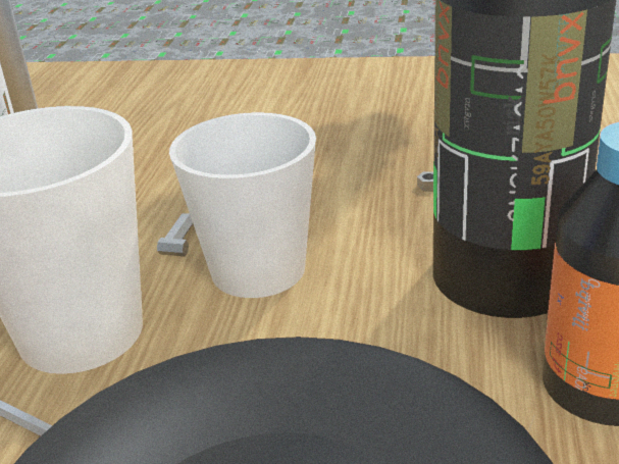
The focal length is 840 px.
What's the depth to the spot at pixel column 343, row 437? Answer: ~34.6cm.
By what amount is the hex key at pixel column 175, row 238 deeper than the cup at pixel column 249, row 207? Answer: ~8.1cm.
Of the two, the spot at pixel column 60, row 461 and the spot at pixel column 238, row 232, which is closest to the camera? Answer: The spot at pixel column 60, row 461.
